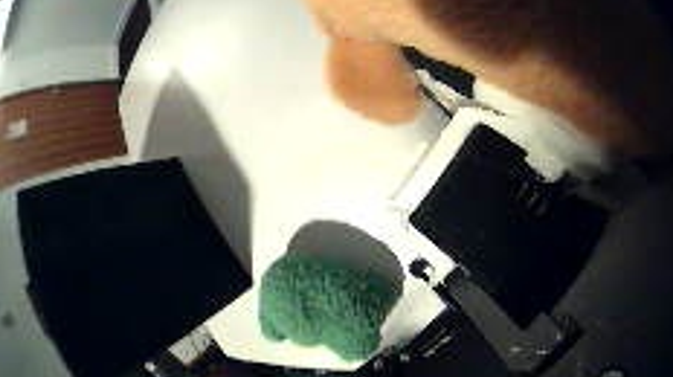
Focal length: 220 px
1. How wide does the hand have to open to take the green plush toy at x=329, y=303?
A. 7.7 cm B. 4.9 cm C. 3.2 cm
A. 7.7 cm
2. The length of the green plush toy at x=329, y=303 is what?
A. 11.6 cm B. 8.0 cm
A. 11.6 cm
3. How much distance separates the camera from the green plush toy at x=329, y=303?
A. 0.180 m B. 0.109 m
A. 0.180 m
